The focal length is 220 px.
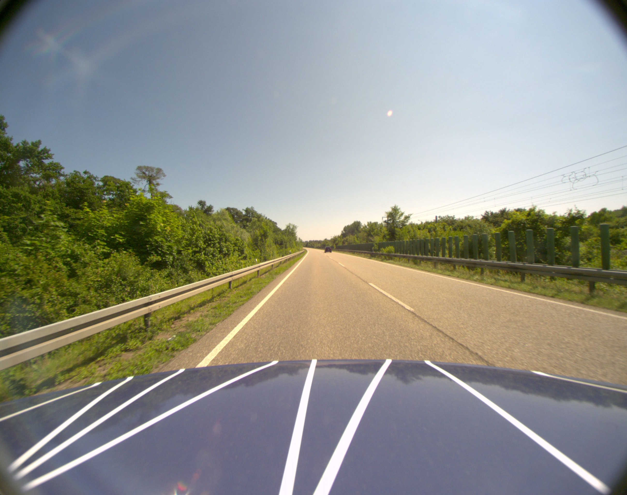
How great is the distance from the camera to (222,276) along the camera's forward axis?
11955 mm

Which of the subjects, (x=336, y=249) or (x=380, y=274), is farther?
(x=336, y=249)

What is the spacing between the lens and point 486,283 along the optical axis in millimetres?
8635

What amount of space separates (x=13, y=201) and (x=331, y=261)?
2877 cm

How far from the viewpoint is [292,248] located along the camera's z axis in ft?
189

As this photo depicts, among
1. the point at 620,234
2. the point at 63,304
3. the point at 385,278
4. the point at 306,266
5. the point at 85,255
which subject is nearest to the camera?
the point at 63,304

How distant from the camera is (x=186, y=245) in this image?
11.4 metres

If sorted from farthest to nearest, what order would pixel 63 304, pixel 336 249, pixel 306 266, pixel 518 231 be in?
pixel 336 249, pixel 306 266, pixel 518 231, pixel 63 304

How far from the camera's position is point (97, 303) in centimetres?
550

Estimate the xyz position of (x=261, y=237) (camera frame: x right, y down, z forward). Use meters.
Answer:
(-6.76, -1.55, 27.88)

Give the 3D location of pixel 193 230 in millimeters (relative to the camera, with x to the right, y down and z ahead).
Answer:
(-6553, -1031, 11911)

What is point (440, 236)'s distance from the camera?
21009 millimetres

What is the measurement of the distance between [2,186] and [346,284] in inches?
1271

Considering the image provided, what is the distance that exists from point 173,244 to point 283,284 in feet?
19.8

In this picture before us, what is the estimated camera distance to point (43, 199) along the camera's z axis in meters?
22.3

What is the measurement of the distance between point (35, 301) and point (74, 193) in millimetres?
41167

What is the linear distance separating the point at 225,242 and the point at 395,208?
24.2m

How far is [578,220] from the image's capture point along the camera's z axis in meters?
10.3

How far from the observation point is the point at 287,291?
8.65 meters

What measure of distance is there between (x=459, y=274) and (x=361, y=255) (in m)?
21.5

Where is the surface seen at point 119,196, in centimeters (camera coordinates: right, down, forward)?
(-3218, -874, 3623)

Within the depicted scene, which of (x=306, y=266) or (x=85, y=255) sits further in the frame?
(x=306, y=266)

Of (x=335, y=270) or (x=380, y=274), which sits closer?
(x=380, y=274)
